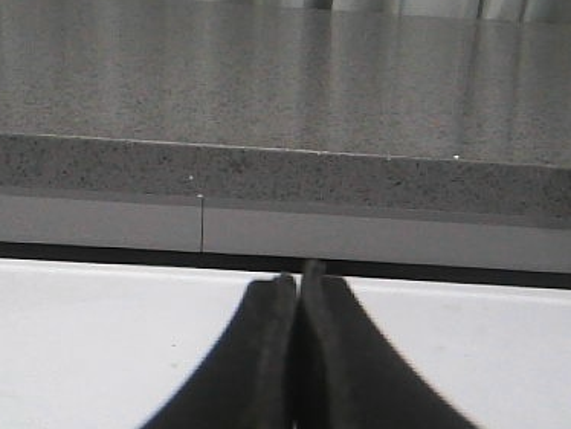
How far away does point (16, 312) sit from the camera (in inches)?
19.33

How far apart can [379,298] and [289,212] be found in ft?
0.285

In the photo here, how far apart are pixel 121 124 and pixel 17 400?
21.1cm

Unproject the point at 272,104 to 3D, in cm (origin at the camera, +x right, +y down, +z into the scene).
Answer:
(-1.1, -9.0, 61.1)

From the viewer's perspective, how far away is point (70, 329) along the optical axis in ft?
1.563

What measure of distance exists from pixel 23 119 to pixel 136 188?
0.099 m

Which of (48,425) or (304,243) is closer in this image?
(48,425)

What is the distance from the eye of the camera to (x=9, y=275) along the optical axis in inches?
20.96

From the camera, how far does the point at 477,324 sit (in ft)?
1.656

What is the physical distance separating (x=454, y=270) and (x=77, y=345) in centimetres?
27.3

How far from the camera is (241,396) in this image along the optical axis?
85 mm

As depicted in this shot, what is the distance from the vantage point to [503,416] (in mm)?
422

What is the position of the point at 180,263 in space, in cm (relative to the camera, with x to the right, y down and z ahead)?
(-7.8, 3.6, 56.4)

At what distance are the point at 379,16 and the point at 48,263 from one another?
2.155 feet

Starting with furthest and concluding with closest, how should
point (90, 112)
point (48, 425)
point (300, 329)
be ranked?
point (90, 112) > point (48, 425) > point (300, 329)

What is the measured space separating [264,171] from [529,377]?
0.697ft

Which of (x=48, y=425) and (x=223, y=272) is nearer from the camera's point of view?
(x=48, y=425)

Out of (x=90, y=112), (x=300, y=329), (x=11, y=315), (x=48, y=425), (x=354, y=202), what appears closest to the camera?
(x=300, y=329)

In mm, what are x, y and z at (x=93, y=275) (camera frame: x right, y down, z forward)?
(-135, 43, 537)

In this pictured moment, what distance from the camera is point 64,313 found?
0.492m

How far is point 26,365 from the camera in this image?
0.441m

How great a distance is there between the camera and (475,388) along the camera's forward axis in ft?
1.455
